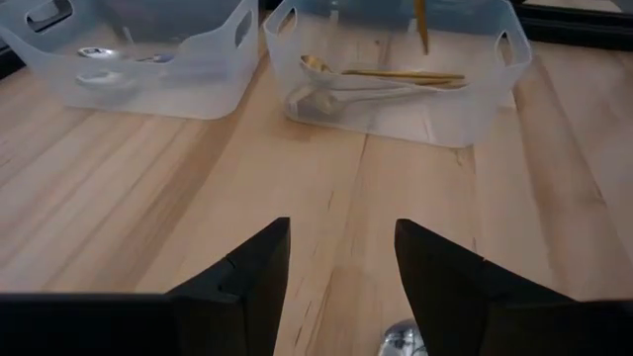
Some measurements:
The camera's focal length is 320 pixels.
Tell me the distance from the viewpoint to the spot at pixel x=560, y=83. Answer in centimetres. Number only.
33.8
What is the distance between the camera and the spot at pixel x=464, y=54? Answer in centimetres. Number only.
36.7
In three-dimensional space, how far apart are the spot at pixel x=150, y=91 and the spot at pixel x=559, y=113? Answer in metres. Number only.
0.376
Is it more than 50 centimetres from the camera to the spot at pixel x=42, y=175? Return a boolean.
False
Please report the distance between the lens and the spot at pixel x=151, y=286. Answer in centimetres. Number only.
18.6
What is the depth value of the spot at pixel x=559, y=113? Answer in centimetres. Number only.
30.3
